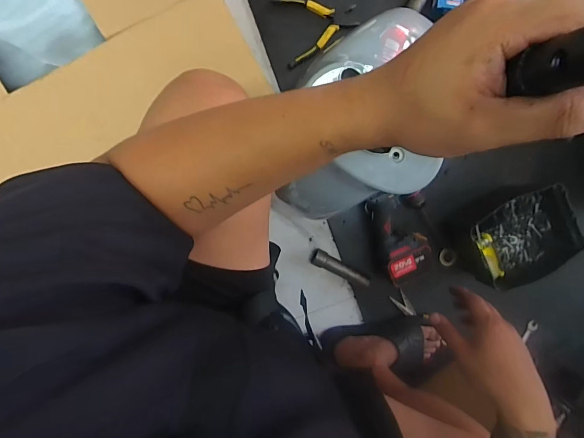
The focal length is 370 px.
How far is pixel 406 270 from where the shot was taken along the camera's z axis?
2.779 feet

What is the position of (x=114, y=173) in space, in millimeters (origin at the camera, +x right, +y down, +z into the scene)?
(-148, -38, 307)

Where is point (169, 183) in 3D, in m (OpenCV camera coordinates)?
(-0.099, -0.029, 0.297)

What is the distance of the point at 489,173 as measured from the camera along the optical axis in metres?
0.915

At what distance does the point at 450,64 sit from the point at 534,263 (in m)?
0.857

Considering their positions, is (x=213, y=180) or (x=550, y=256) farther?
(x=550, y=256)

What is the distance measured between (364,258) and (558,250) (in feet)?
1.451

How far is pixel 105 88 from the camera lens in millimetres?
579

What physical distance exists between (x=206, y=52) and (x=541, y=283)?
1.012 meters

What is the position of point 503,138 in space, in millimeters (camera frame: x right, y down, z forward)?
(107, -41, 186)

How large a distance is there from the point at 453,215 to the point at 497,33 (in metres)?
0.830

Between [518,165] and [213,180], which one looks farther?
[518,165]

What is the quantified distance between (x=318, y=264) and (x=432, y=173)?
448mm

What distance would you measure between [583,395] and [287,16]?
1.163 metres

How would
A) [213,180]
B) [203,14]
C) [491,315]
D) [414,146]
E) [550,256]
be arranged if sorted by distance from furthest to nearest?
[550,256] → [203,14] → [491,315] → [213,180] → [414,146]

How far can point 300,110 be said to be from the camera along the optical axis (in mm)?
257

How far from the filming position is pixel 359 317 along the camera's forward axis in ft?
3.086

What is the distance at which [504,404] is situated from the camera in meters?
0.414

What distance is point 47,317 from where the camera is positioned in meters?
0.183

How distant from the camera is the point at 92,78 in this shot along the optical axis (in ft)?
1.889

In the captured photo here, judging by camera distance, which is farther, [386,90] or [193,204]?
[193,204]

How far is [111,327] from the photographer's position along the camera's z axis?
20.3 centimetres

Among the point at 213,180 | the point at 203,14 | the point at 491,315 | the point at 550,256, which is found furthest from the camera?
the point at 550,256
